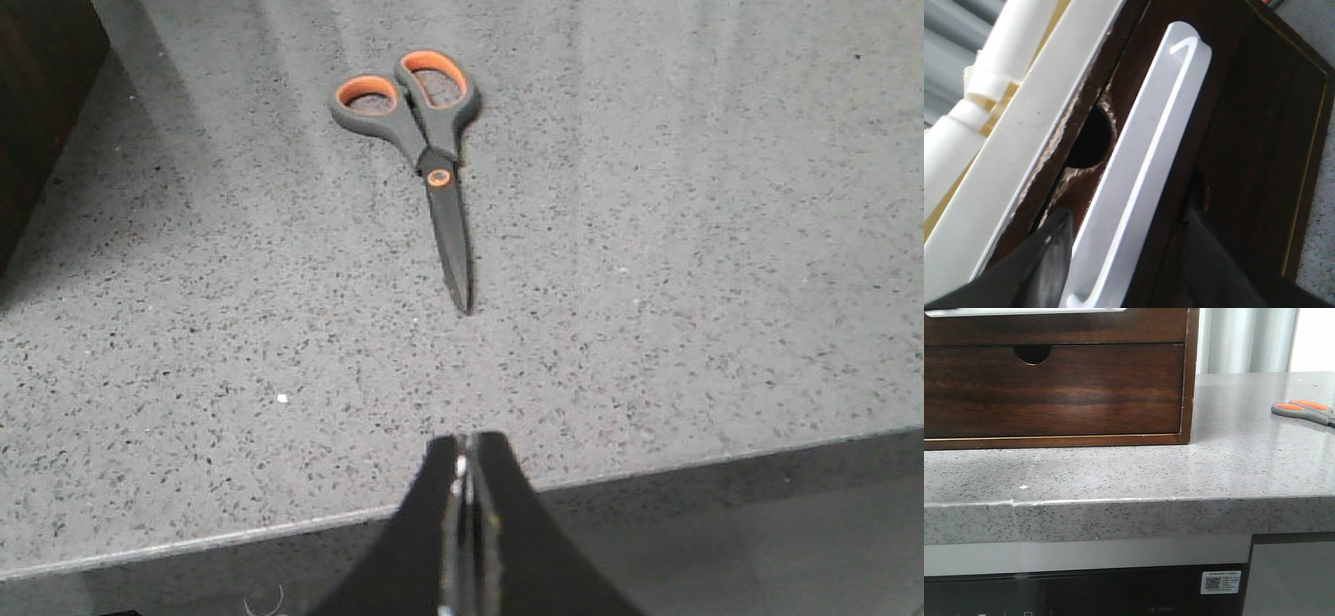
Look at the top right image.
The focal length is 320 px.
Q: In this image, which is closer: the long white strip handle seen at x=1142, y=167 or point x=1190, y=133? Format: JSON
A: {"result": "long white strip handle seen at x=1142, y=167"}
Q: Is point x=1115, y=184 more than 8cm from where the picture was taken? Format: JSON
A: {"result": true}
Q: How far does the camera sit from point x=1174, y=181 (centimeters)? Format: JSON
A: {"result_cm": 19.4}
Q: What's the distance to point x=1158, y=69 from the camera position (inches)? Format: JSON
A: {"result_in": 7.0}
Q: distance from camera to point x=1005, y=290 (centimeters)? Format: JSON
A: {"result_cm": 6.6}
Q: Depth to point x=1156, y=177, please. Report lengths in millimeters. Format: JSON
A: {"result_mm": 152}
